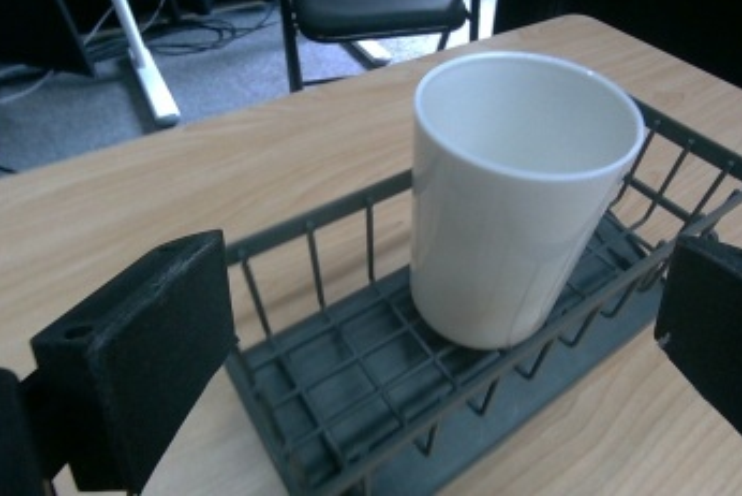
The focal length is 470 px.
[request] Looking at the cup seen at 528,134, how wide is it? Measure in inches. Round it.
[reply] Approximately 3 in
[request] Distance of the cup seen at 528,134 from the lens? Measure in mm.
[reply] Approximately 187 mm
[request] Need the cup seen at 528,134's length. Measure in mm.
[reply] Approximately 113 mm
